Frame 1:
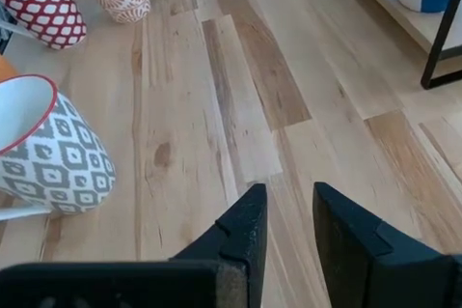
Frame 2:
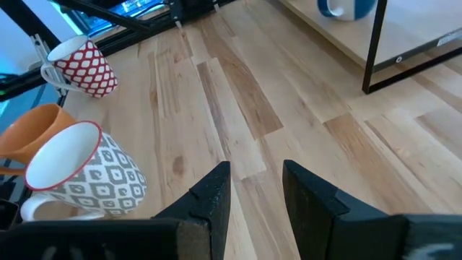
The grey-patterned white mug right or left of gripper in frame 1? Left
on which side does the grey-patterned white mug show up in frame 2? Left
